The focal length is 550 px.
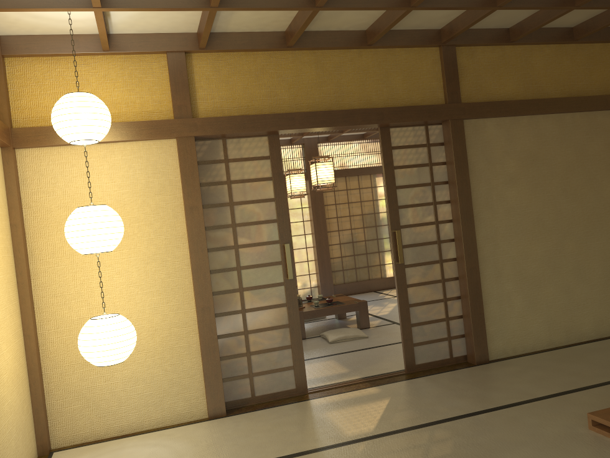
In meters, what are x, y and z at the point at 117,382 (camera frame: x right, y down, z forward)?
(-1.43, 1.17, 4.20)

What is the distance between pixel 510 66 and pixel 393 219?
1.86 metres

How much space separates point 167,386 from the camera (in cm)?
430

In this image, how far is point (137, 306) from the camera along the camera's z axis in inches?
167

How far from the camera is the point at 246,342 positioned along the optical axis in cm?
461

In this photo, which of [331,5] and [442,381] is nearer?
[331,5]

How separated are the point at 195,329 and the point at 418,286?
2048 mm

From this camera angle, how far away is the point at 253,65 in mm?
4543

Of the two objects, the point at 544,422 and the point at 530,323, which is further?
the point at 530,323

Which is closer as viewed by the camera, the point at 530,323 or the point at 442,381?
the point at 442,381

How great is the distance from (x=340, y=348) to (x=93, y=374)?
2.87 metres

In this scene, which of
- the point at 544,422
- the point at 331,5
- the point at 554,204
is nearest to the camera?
the point at 544,422

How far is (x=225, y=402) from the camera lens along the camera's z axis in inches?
172

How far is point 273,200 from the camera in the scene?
4697 millimetres

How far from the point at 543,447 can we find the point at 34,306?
354 centimetres

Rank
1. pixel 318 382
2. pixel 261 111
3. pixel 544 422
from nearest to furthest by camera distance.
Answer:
pixel 544 422 < pixel 261 111 < pixel 318 382

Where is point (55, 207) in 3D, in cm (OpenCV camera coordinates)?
(-186, -16, 411)

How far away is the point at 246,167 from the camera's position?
464cm

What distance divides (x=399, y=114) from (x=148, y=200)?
226 cm

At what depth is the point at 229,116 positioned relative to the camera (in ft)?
14.5

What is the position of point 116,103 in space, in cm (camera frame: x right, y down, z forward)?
(-145, -97, 424)

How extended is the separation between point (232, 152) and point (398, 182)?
153cm

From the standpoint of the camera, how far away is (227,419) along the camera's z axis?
4.26 meters
